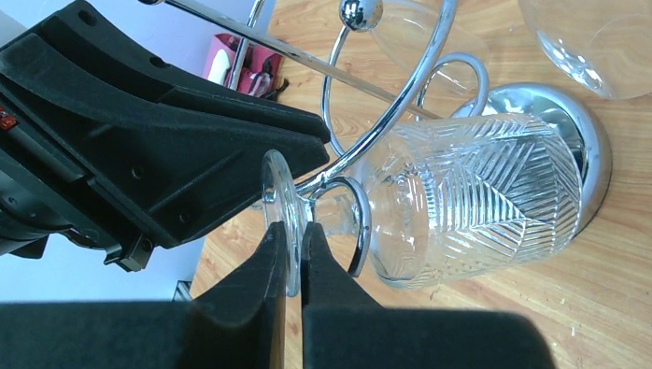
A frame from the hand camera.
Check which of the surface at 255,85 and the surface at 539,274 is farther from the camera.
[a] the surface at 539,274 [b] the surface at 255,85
b
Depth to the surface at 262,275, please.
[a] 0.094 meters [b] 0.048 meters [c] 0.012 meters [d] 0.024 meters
a
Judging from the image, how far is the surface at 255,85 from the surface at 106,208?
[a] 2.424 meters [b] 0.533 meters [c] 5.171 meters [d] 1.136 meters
b
